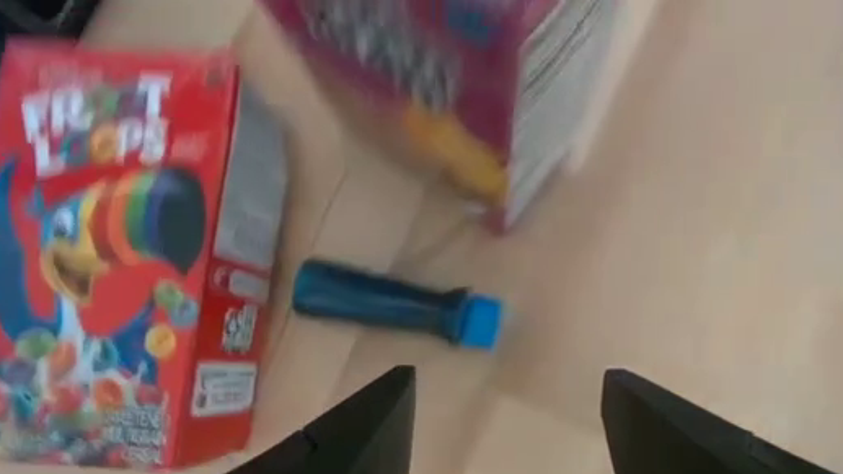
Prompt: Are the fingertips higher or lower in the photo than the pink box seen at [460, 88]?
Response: lower

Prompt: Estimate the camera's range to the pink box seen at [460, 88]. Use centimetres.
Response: around 10.4 cm

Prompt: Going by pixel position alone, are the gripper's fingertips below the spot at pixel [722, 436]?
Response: no

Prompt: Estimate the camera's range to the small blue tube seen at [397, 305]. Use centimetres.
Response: around 17.2 cm

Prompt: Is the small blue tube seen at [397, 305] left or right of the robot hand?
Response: left

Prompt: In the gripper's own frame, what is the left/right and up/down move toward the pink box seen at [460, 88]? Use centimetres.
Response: left: 1.3 cm / up: 5.7 cm

